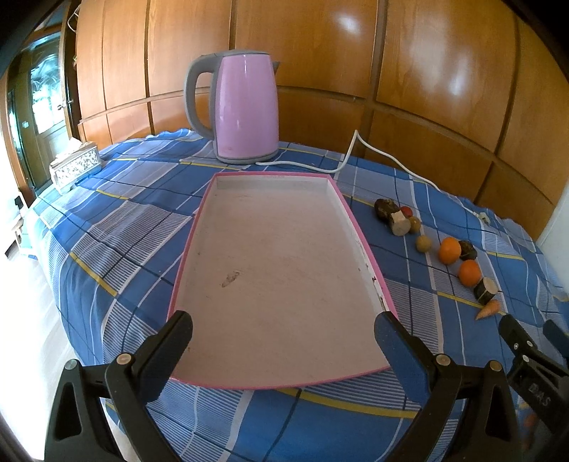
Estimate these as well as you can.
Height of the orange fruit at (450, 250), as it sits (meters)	0.029
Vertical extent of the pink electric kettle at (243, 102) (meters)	0.215
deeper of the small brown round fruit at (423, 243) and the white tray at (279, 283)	small brown round fruit
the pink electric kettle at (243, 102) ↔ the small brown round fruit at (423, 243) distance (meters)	0.385
